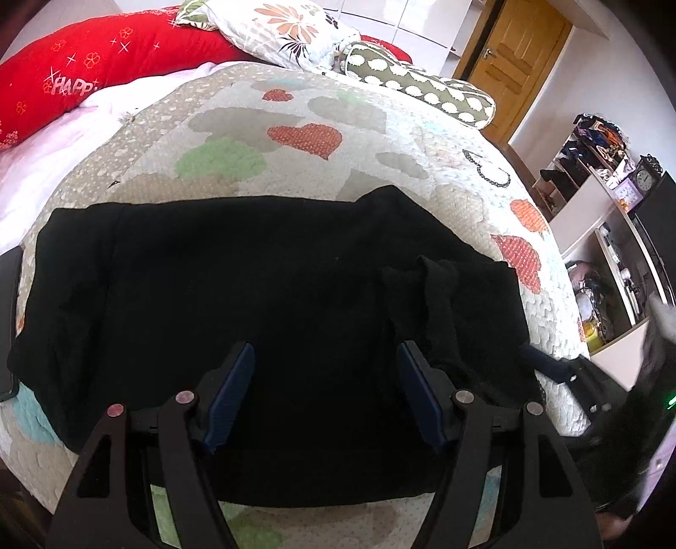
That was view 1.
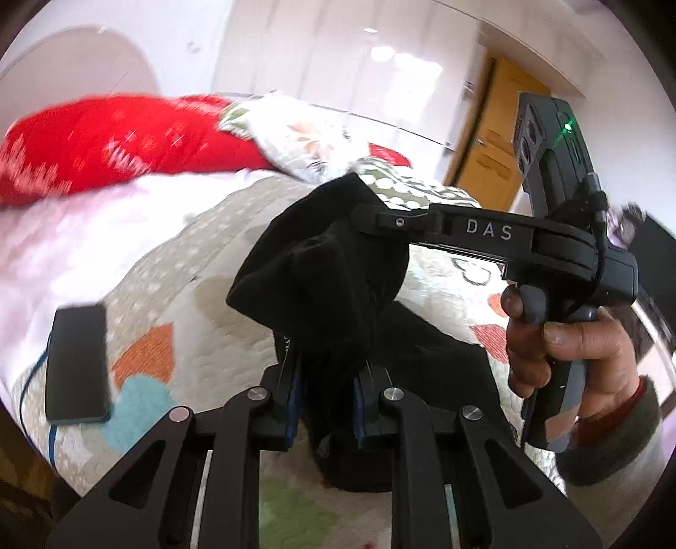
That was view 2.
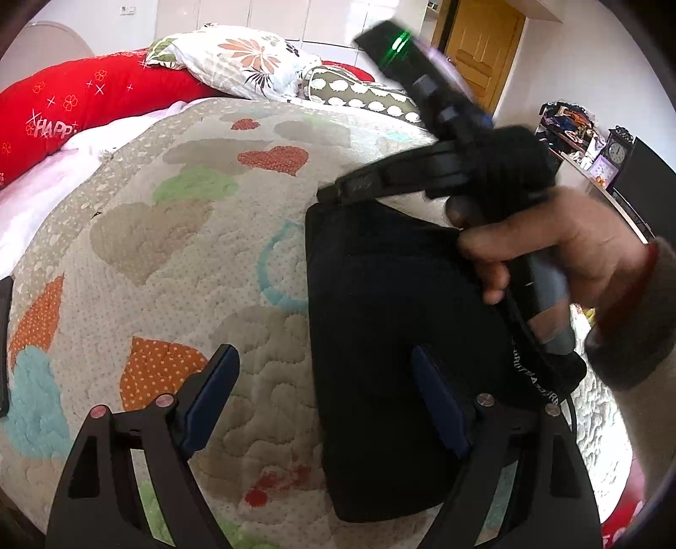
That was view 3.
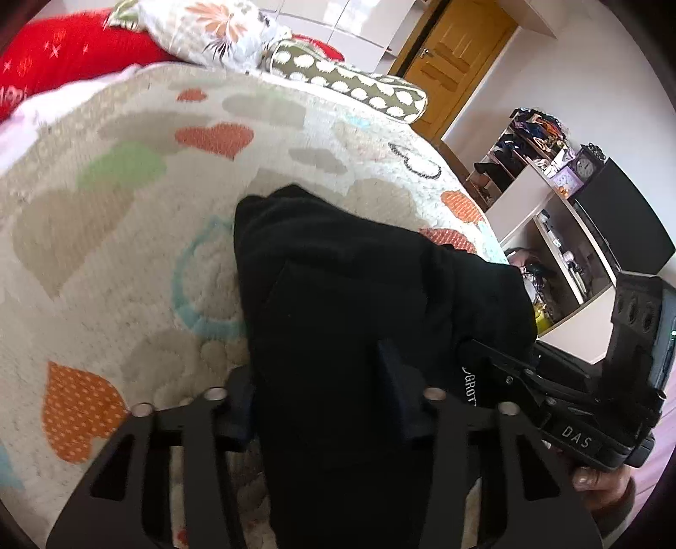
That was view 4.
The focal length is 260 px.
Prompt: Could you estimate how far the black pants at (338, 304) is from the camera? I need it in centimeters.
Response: 12.4 cm

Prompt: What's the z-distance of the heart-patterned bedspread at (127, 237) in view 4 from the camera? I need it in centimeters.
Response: 13.8 cm

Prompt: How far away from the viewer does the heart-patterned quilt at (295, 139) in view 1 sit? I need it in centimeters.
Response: 27.3 cm

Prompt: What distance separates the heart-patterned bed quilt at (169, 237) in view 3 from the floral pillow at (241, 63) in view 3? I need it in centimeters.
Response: 52.7 cm

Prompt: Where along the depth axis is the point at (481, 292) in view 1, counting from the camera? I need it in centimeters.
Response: 18.2 cm

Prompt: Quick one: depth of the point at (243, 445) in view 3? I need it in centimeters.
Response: 10.5 cm

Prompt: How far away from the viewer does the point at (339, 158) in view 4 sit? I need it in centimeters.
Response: 30.0 cm

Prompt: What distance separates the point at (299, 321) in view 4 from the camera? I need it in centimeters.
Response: 11.7 cm

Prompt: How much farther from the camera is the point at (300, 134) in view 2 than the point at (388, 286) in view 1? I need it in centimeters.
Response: 49.2 cm

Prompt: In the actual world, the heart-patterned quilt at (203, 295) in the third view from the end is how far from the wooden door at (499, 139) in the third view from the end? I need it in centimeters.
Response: 305.4 cm

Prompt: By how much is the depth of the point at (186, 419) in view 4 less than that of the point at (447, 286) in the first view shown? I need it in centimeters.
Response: 9.9 cm

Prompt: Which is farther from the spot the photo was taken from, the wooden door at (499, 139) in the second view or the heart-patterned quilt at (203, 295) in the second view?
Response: the wooden door

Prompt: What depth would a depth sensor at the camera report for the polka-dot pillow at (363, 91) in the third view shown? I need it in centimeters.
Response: 51.4 cm

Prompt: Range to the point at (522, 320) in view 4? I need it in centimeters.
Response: 13.8 cm

